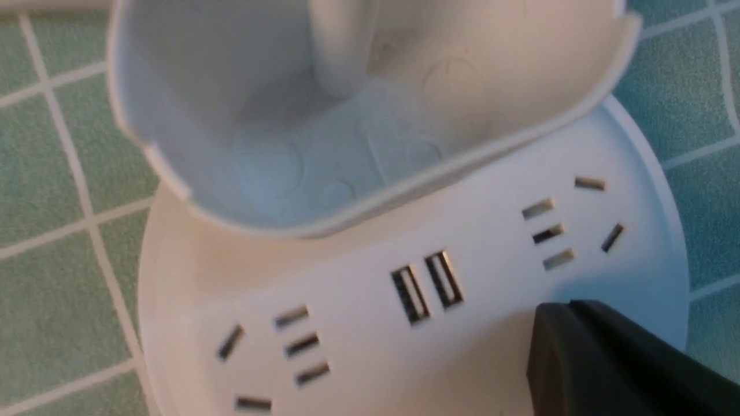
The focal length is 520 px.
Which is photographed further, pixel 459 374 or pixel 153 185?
pixel 153 185

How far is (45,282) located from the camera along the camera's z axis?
110mm

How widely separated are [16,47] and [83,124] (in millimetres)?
21

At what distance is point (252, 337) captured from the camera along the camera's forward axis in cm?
9.0

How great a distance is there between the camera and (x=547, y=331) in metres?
0.088

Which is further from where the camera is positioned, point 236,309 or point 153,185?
point 153,185

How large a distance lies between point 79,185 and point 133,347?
0.036m

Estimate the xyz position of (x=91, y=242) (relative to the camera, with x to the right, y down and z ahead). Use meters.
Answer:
(-0.059, 0.006, 0.111)

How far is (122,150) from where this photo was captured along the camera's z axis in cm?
11.4

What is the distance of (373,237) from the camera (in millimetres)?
92

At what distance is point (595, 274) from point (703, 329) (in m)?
0.054

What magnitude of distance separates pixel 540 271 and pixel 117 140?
0.301 ft

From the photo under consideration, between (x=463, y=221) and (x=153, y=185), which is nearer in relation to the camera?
(x=463, y=221)

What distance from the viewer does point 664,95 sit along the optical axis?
5.00 inches

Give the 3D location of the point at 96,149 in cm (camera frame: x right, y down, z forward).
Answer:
(-5.8, -1.4, 11.1)

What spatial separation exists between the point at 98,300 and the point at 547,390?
3.57 inches

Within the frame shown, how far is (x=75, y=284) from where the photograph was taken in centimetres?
11.1

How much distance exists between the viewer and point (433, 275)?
3.67 inches

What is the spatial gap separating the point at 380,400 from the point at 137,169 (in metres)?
0.071

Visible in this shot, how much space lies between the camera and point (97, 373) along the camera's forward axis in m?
0.111

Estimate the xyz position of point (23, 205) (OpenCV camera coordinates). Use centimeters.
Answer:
(-7.3, -0.2, 11.0)
